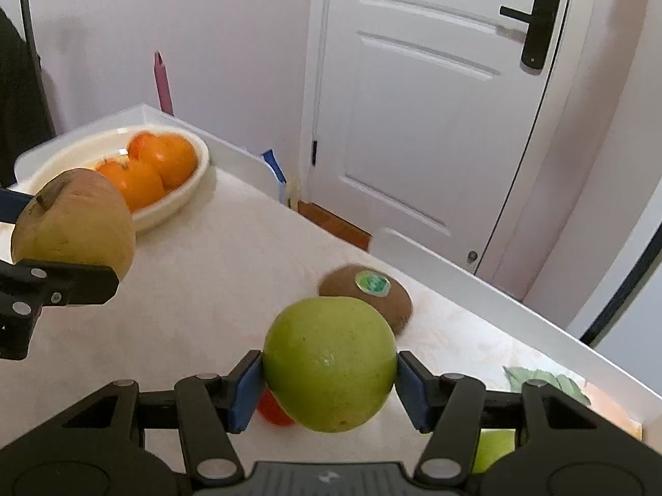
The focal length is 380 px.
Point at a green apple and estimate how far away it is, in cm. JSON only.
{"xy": [330, 362], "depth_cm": 11.6}
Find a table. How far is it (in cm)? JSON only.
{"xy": [219, 286], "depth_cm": 27.2}
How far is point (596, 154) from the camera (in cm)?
79.5
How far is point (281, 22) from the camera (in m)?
1.059
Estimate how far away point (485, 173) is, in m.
1.063
